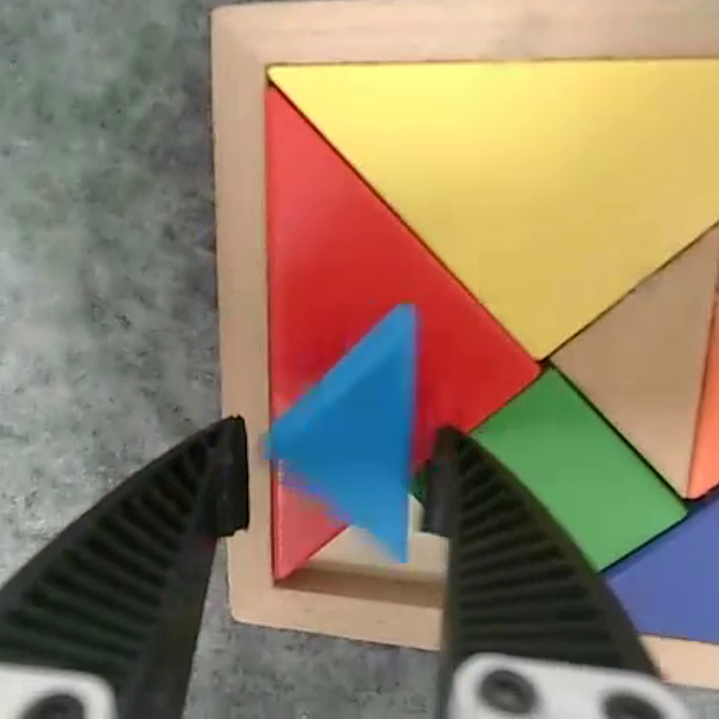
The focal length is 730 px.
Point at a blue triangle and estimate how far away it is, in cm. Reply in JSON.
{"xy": [364, 422], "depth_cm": 14.1}
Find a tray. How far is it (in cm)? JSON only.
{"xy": [239, 231], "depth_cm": 13.9}
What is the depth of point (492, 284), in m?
0.132
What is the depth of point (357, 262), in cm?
13.7
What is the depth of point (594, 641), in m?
0.082
